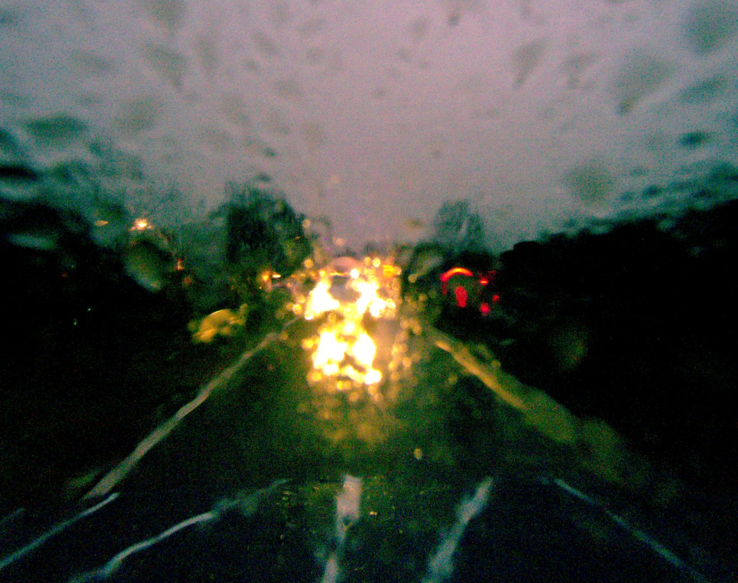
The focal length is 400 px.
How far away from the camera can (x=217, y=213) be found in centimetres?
2280

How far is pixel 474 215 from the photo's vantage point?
10.6 meters

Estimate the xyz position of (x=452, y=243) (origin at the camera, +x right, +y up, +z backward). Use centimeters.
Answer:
(231, 134, -1116)

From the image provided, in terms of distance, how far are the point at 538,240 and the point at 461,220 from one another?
53.2 ft

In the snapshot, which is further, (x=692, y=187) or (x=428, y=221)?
(x=692, y=187)

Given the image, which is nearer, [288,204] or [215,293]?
[215,293]

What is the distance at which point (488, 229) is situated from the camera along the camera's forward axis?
10.4 metres

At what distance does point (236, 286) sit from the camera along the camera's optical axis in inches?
583

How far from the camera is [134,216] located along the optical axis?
13.3 meters

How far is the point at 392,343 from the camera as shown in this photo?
9.28m

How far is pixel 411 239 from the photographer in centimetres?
2706

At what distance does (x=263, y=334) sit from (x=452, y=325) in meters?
5.27

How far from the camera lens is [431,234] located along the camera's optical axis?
1131 centimetres

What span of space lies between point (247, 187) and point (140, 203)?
9428 millimetres

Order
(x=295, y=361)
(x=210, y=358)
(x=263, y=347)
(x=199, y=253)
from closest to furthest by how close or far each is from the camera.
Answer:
(x=295, y=361)
(x=210, y=358)
(x=263, y=347)
(x=199, y=253)

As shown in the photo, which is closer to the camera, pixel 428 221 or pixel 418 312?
pixel 428 221

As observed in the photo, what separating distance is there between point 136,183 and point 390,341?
13.6 metres

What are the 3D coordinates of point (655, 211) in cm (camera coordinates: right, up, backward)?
(1059, 299, -1516)

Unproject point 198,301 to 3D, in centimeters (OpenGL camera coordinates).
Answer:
(-448, -27, -1037)

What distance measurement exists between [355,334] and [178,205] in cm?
965

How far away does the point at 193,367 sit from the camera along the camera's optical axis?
24.0 ft

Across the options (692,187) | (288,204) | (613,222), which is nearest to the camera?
(613,222)

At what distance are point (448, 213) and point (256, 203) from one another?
46.7 feet
